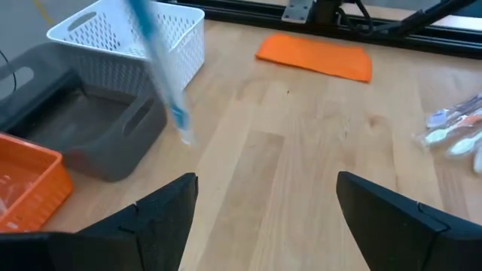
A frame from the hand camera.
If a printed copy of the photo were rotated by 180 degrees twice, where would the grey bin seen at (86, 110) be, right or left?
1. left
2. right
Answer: 1
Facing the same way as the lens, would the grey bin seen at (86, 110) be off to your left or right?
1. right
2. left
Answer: 2
